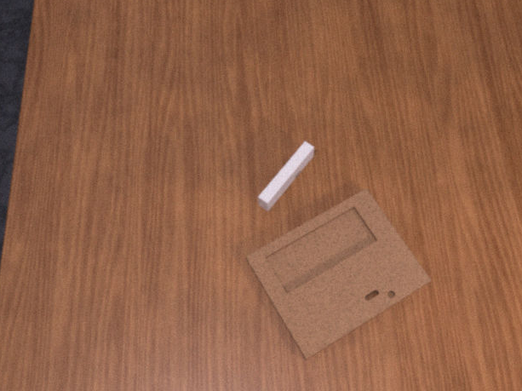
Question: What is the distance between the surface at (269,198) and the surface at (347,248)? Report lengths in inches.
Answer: ~3 inches

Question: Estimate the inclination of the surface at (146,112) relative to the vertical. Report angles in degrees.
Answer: ~90°

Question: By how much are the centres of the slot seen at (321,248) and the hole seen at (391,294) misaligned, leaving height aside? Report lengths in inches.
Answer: ~3 inches

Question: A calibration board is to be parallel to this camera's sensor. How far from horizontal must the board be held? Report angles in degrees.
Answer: ~23°

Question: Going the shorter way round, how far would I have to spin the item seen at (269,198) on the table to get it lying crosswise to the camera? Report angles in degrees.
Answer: ~52°

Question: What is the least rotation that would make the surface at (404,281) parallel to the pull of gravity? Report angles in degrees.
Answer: ~90°

